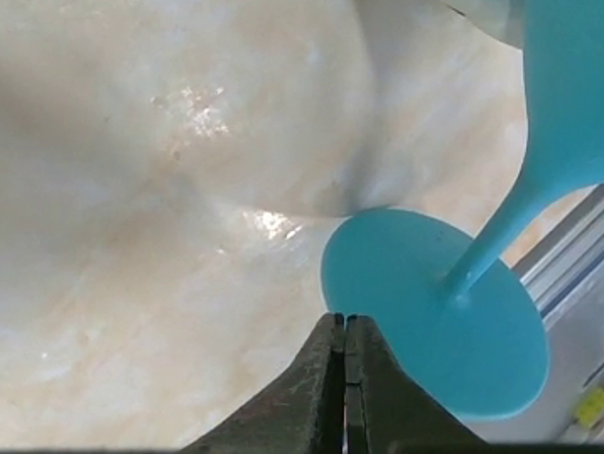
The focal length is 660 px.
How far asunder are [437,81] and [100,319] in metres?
0.11

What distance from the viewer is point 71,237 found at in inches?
5.72

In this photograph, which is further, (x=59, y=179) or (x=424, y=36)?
(x=424, y=36)

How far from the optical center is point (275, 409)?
0.09 m

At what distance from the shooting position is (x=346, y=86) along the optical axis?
16.9 centimetres

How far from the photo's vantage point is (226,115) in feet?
0.50

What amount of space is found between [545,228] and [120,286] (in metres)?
0.22

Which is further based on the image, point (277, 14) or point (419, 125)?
point (419, 125)

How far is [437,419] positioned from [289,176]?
0.10 meters

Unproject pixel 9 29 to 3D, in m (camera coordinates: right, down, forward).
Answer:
(-0.048, -0.032, 0.113)

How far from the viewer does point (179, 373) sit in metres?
0.20

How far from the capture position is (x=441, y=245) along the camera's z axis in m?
0.20

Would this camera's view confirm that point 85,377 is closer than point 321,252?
Yes

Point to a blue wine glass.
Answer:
(436, 313)

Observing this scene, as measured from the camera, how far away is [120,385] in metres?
0.18

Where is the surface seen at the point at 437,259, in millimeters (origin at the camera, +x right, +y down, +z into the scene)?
(40, 10, 193)

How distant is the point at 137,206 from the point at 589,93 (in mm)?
98

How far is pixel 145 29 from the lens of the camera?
5.01 inches
